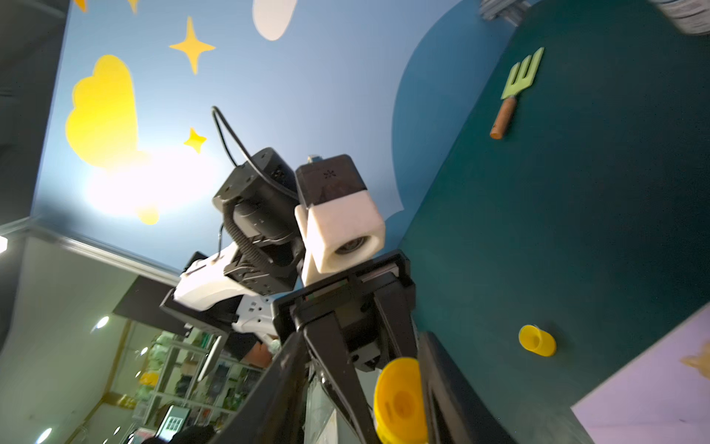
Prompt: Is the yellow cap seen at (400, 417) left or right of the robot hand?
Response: right

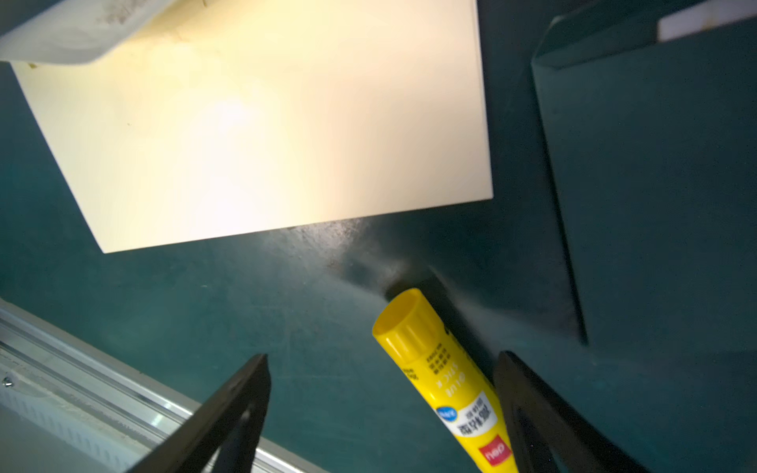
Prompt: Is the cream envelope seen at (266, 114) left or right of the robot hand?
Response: left

